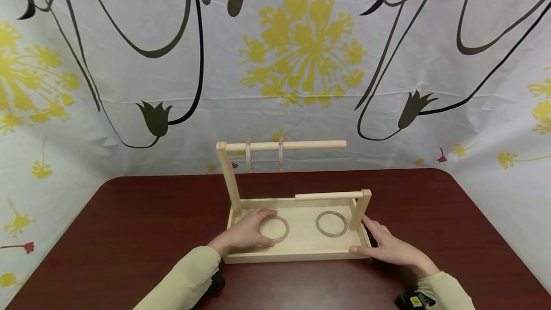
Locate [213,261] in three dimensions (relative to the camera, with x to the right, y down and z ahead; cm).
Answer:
(-10.4, 19.9, 42.4)

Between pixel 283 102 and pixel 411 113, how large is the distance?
31.3 centimetres

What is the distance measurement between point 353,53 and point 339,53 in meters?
0.03

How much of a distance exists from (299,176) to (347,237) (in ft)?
0.80

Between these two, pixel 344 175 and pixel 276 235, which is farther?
pixel 344 175

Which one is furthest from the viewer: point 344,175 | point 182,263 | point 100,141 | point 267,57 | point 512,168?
point 344,175

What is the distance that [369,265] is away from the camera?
0.50 m

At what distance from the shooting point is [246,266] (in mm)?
506

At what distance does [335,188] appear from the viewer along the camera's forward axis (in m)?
0.71

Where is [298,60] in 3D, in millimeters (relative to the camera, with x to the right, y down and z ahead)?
(45, -204, 457)

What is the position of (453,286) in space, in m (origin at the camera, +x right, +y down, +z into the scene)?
(0.281, 0.229, 0.380)

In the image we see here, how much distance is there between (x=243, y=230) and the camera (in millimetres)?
476

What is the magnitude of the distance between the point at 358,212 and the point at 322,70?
336 mm

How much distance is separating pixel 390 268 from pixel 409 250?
91mm

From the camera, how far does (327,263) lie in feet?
1.65

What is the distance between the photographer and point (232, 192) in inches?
20.81

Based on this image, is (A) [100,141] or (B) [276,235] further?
(A) [100,141]

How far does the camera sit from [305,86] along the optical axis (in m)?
0.50

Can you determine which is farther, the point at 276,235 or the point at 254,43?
the point at 276,235

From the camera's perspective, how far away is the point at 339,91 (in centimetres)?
50.4

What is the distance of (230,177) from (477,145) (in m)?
0.60

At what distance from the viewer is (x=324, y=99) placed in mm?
520

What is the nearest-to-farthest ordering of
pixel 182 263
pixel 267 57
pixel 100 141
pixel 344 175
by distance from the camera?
pixel 182 263 < pixel 267 57 < pixel 100 141 < pixel 344 175
